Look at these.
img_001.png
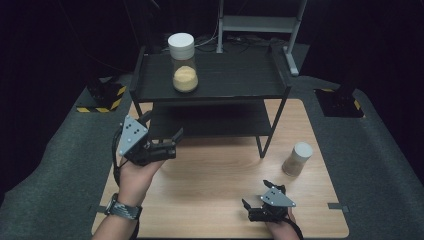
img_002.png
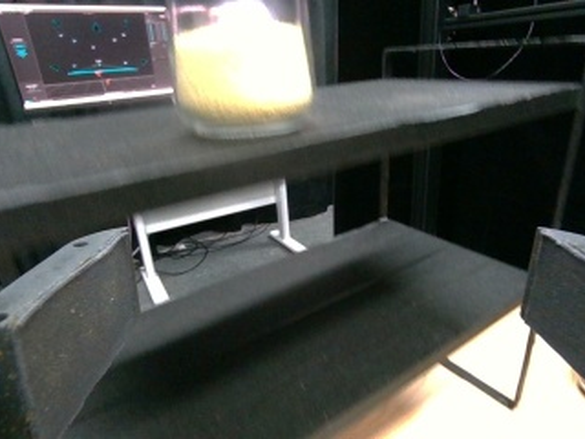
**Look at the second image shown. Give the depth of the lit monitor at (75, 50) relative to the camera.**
Around 70.5 inches

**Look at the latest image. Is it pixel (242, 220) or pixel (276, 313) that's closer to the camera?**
Pixel (276, 313)

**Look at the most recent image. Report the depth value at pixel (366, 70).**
Around 59.8 inches

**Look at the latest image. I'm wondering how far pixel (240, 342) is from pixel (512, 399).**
Around 10.6 inches

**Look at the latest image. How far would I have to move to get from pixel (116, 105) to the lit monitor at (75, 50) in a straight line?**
Around 11.2 inches

